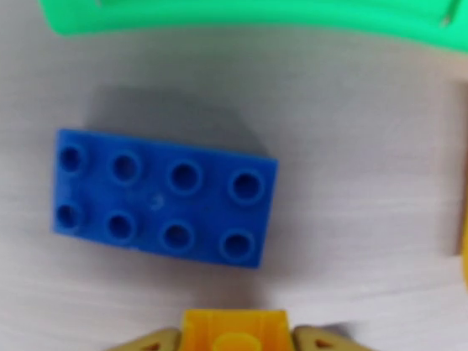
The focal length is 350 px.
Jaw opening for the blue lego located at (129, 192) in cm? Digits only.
3.1
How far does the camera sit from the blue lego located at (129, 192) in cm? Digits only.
9.2
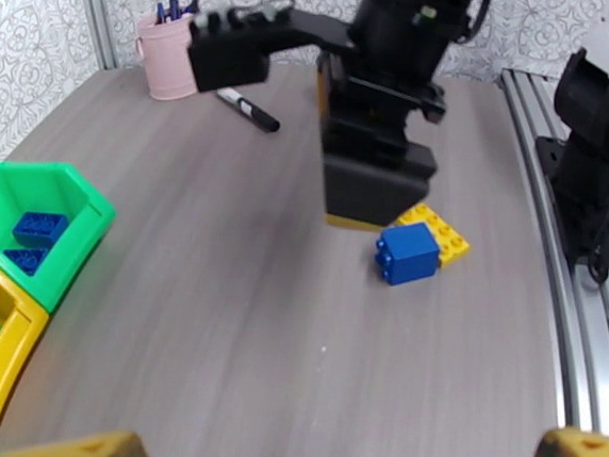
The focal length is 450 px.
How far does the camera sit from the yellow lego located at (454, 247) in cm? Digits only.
35.8
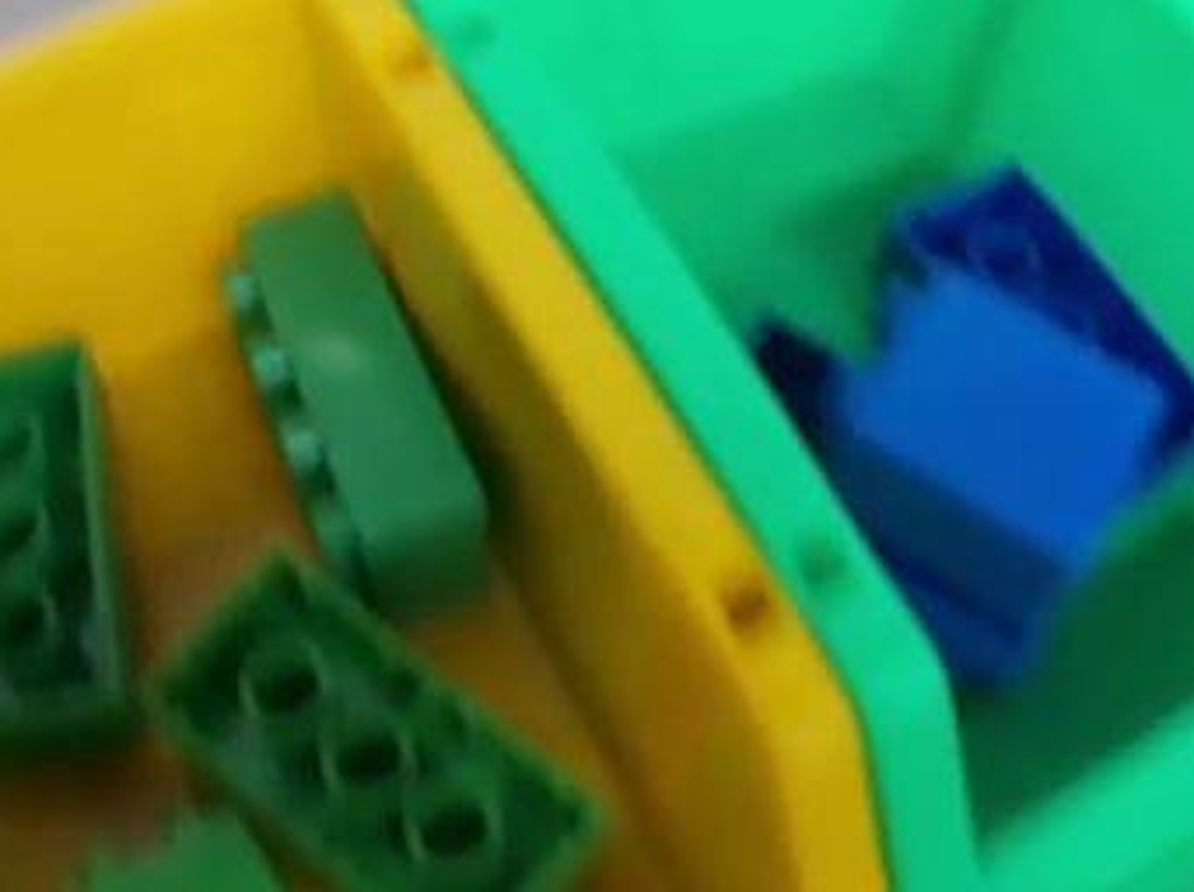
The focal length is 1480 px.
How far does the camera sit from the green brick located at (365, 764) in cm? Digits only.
20.9
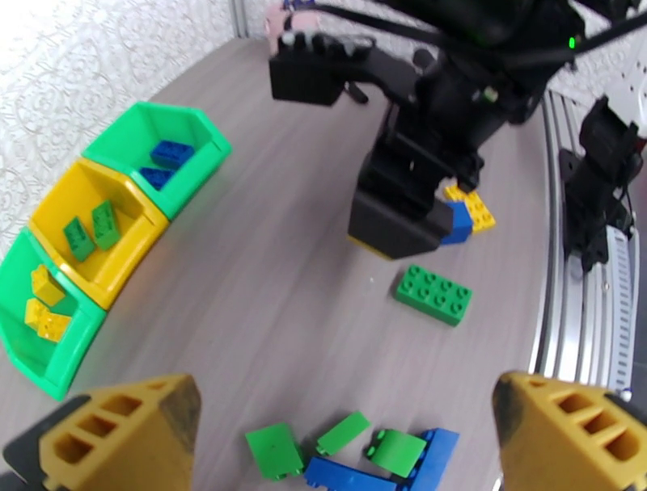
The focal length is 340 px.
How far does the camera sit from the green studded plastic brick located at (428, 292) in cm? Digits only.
28.1
